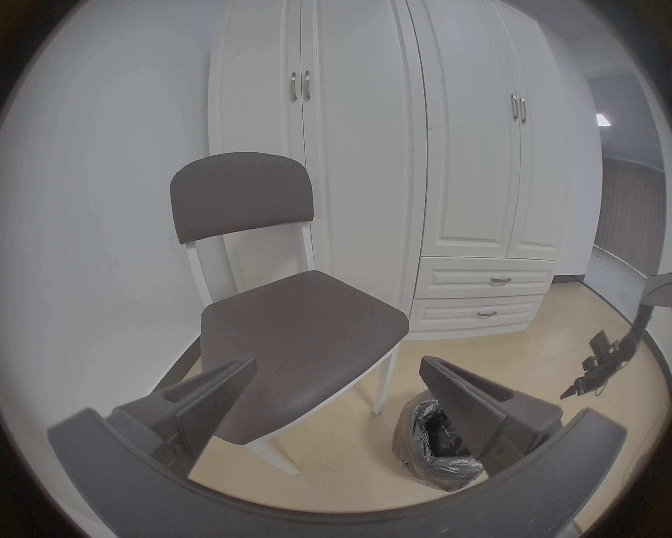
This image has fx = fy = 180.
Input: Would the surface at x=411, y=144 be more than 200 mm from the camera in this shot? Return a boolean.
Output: true
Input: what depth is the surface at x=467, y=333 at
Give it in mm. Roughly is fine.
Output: It's about 766 mm away.
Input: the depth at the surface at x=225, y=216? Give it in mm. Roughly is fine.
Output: Roughly 397 mm from the viewpoint.
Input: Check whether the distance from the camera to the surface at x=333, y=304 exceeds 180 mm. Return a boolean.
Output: true
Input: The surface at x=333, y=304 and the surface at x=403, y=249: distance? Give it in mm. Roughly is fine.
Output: I get 370 mm.
